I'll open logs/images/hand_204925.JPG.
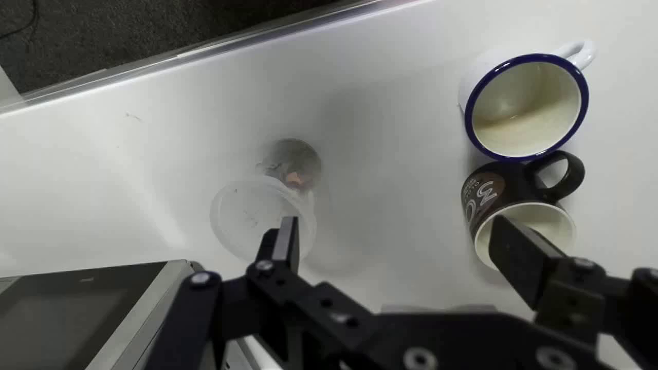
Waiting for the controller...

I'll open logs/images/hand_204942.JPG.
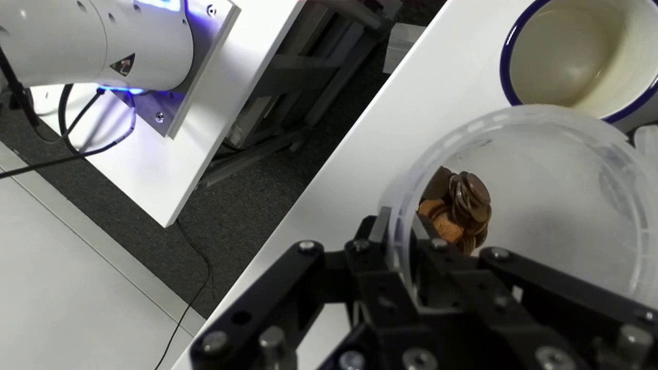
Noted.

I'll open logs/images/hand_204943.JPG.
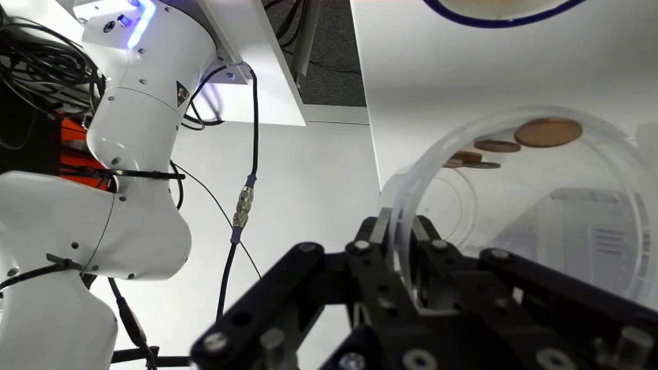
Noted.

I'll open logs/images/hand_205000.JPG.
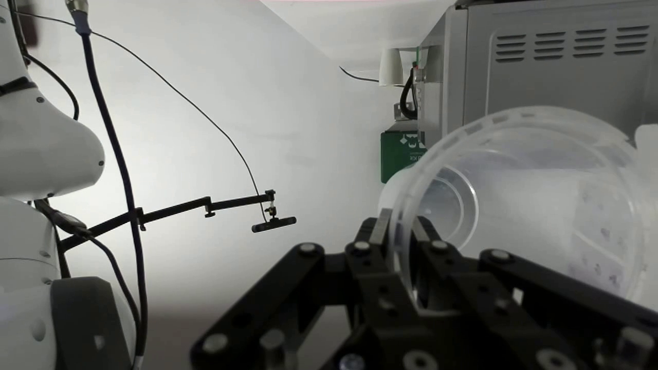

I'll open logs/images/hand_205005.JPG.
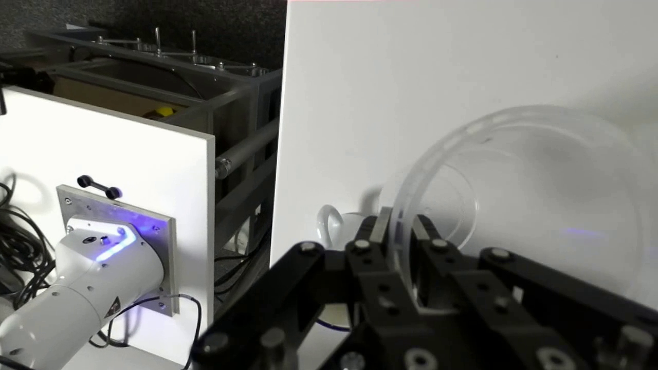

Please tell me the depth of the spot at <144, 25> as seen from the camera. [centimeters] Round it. 135cm
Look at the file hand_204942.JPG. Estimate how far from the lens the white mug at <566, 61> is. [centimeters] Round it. 29cm
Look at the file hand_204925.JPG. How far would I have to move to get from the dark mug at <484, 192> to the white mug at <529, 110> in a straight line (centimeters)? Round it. 10cm
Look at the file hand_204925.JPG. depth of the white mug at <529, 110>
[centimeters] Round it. 36cm
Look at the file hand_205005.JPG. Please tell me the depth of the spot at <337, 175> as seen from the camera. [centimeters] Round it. 37cm
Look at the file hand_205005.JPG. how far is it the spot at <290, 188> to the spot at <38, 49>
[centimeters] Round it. 121cm
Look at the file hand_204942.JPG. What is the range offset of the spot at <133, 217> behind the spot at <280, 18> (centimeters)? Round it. 135cm
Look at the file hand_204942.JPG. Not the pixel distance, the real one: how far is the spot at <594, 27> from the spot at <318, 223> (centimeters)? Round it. 31cm
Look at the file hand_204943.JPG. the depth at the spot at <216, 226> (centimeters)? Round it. 202cm
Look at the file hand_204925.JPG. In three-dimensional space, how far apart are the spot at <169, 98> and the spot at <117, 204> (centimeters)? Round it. 21cm
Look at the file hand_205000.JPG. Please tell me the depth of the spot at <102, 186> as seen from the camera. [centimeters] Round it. 202cm
